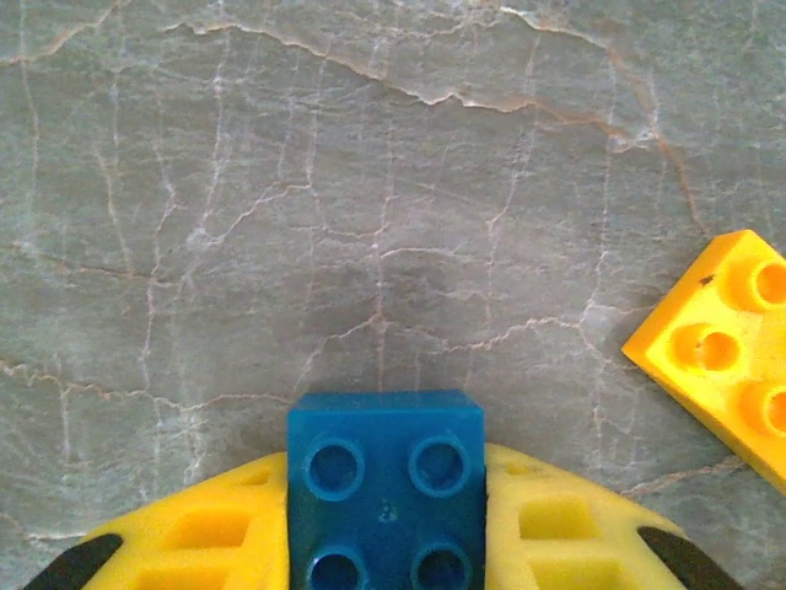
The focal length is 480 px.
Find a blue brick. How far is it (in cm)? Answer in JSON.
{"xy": [386, 467], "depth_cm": 7.6}
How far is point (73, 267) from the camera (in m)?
0.096
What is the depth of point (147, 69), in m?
0.098
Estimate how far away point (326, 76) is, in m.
0.099
